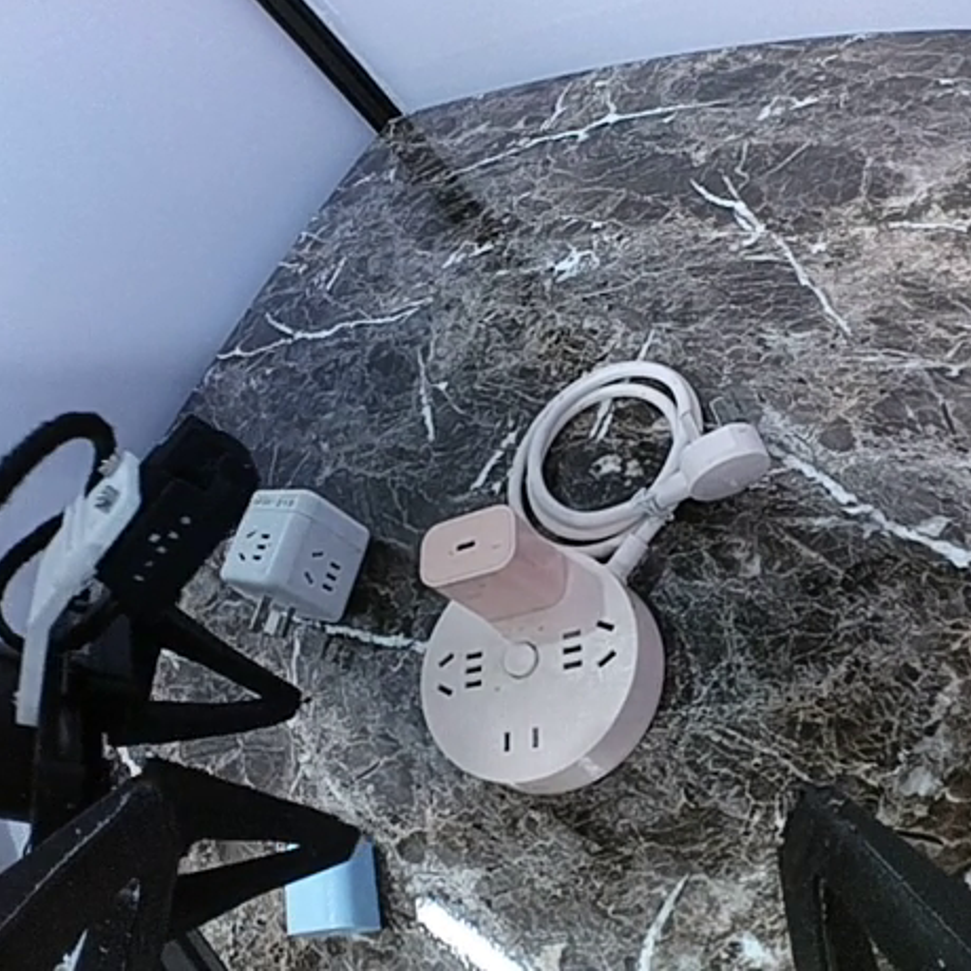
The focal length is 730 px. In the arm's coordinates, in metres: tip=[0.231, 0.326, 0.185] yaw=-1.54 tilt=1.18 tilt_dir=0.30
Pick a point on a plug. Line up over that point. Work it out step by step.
Plug: at (298, 549)
Spot straight below the gripper: (755, 876)
Offset right in the image ≈ -0.196 m
Offset up in the image ≈ 0.174 m
Image right, in the arm's axes = (cos(yaw), sin(yaw)) = (cos(-1.54), sin(-1.54)) = (0.031, -1.000)
Image up, in the arm's axes = (-sin(yaw), cos(yaw)) = (1.000, 0.031)
Move = offset right × image right + offset up × image up = -0.196 × (0.031, -1.000) + 0.174 × (1.000, 0.031) = (0.168, 0.201) m
New position = tip + move = (0.231, 0.326) + (0.168, 0.201) = (0.399, 0.527) m
Length of the move = √(0.168² + 0.201²) = 0.262 m
Already lined up (within 0.02 m)? 0.262 ≥ 0.02, so no
